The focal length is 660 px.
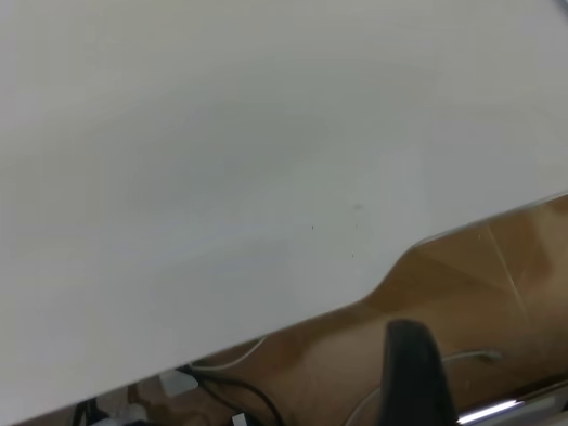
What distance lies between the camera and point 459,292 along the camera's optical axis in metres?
1.291

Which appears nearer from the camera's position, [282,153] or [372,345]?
[372,345]

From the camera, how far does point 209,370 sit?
128.1cm

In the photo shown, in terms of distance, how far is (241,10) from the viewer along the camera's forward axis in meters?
0.470

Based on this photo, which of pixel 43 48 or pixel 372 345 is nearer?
pixel 372 345

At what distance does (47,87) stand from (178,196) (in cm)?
11.9

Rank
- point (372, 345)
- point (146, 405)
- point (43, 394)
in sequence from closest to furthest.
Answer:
1. point (372, 345)
2. point (43, 394)
3. point (146, 405)

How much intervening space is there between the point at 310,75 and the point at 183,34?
93 mm

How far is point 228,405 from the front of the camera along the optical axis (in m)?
1.268

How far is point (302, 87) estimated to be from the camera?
1.500ft

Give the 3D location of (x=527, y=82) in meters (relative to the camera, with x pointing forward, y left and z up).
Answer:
(0.456, -0.167, 0.090)

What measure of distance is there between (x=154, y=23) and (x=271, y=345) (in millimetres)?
908

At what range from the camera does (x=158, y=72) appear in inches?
18.15

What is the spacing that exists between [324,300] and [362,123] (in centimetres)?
12.4

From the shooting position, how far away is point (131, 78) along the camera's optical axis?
18.11 inches

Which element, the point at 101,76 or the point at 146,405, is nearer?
the point at 101,76

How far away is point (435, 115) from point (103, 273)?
244 millimetres

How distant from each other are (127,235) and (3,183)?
8.9 cm

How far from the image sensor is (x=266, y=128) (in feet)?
1.479

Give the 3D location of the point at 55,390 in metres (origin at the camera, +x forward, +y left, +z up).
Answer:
(0.415, 0.140, -0.110)

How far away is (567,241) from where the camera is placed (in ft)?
4.299

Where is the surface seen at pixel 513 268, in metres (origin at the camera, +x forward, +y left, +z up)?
(1.299, -0.450, -0.109)

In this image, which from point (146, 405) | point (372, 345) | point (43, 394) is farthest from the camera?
point (146, 405)
